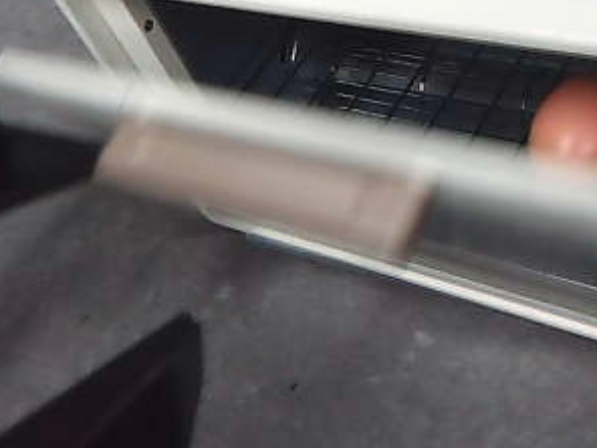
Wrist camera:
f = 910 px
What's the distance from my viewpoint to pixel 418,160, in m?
0.292 m.

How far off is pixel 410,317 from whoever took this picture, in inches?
18.2 in.

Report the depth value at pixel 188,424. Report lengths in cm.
12.2 cm.

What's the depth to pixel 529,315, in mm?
407 mm.

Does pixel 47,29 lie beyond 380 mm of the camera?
Yes.

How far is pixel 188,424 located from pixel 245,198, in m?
0.204 m.

